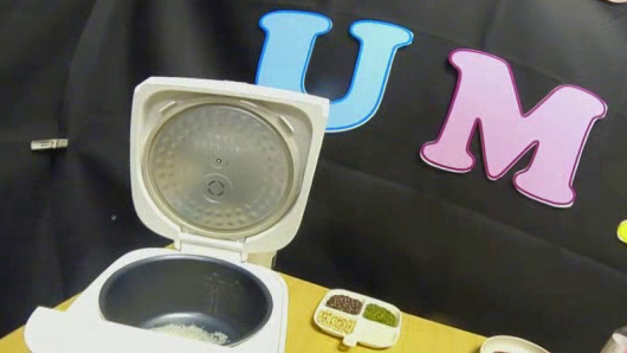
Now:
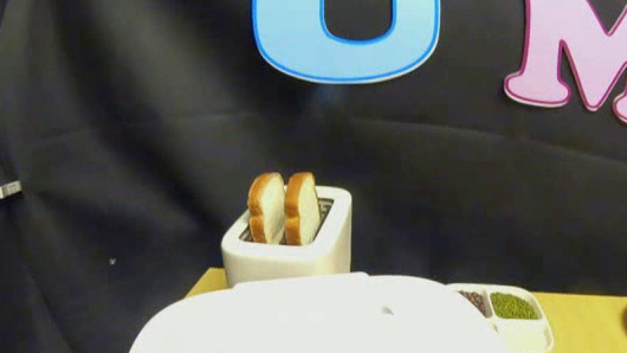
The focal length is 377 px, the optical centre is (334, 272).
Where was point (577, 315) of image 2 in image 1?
[433, 336]
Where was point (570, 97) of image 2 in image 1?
[474, 166]
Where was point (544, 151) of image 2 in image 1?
[442, 204]
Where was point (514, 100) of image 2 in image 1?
[425, 162]
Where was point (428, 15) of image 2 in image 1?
[376, 88]
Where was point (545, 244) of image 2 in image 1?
[431, 278]
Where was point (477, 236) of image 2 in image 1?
[375, 260]
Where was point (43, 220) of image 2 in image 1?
[74, 173]
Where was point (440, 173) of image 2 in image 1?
[356, 207]
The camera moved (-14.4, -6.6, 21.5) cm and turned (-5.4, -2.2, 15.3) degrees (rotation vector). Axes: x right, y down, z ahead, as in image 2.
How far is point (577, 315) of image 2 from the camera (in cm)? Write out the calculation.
Match in image 1: (433, 336)
Lens distortion: too large to triangulate
Depth ≈ 50.3 cm
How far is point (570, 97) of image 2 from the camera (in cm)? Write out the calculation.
Match in image 1: (474, 166)
Lens distortion: too large to triangulate
Depth ≈ 45.1 cm
